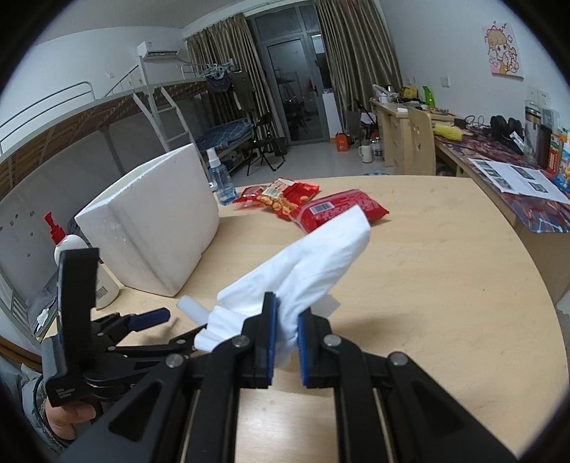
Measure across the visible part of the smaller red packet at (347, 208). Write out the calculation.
Actual span: about 13.3 cm
Edge pixels: (290, 218), (378, 203)
Span in pixels = sqrt((378 - 290)^2 + (218 - 203)^2) = 89 px
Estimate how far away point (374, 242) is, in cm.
27.2
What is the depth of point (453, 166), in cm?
59.5
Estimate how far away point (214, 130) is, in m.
3.158
